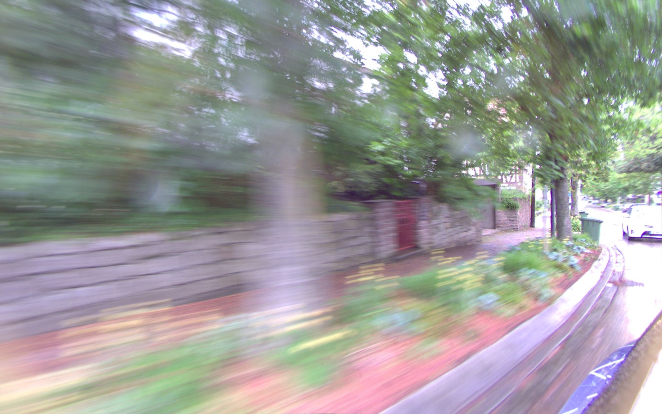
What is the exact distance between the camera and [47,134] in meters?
1.76

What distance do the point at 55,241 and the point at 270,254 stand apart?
308 cm

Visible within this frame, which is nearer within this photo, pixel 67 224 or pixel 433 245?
pixel 67 224

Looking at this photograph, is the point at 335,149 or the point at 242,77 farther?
the point at 335,149

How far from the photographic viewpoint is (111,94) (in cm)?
196

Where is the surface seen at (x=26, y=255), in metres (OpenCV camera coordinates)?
(-3.29, 0.55, 3.75)

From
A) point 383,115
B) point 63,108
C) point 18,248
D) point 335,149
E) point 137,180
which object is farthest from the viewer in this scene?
point 335,149

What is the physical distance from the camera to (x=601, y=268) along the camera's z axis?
7.55 meters

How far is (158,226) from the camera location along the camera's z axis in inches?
189

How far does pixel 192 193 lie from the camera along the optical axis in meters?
5.03

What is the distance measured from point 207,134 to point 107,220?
3.85m

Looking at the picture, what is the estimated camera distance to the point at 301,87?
5.78 feet

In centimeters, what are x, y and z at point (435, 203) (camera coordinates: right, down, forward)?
(339, 2, 1065)

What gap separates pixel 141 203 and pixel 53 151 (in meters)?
3.76

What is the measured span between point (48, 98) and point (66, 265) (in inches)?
119

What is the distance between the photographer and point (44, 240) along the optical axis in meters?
3.89

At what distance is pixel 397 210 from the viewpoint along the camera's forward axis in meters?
10.8

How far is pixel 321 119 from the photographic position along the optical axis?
254cm

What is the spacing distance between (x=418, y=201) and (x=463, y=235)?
3429mm

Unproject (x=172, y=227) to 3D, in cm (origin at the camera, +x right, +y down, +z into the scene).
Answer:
(-222, 33, 494)

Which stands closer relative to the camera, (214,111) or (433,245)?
(214,111)

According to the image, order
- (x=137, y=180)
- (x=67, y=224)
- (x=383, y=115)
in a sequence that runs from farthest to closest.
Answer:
(x=137, y=180) > (x=67, y=224) > (x=383, y=115)

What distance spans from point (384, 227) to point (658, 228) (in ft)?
43.8
